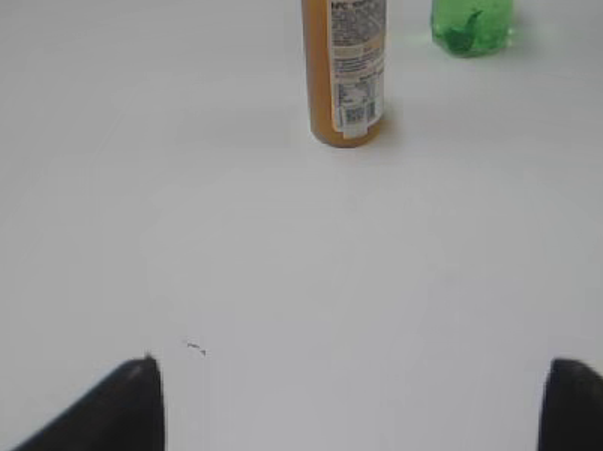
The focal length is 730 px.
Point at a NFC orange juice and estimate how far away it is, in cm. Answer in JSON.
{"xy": [344, 30], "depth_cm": 43.3}
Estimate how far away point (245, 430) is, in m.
0.367
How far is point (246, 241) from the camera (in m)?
0.450
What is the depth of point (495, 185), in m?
0.480
